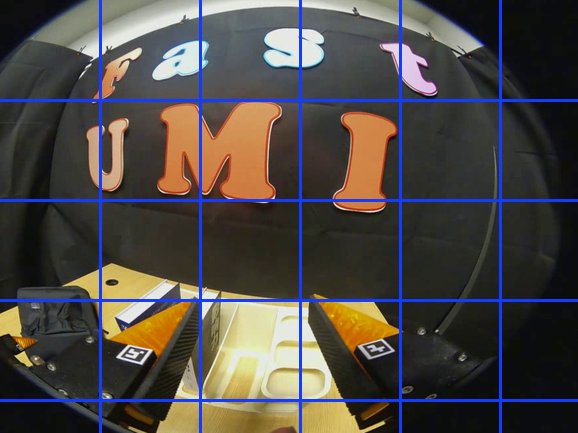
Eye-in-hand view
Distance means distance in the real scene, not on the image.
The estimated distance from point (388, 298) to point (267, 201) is 0.571m.
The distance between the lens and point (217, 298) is 0.328m.
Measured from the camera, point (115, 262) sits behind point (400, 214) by 0.155m.
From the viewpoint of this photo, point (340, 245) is 0.588m away.
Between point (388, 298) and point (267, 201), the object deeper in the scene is point (388, 298).
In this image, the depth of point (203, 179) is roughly 0.543m.
